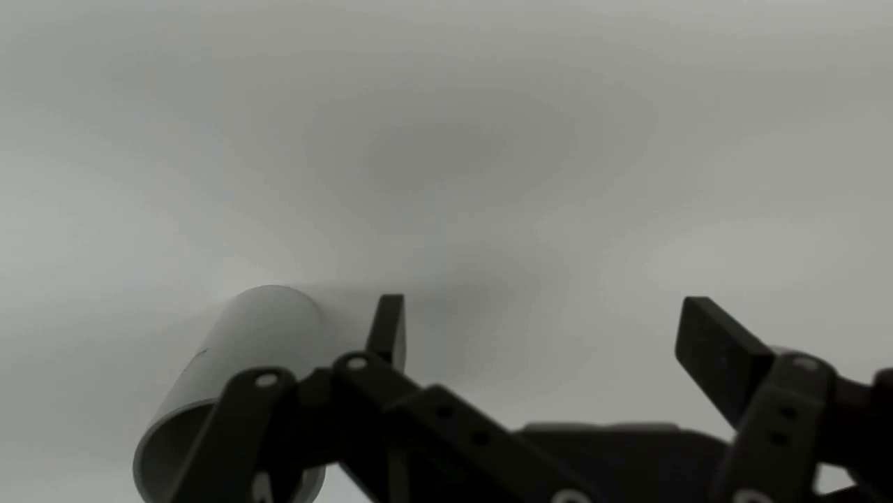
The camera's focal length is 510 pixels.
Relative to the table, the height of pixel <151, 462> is 12.9 cm.
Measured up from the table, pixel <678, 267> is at 0.0 cm.
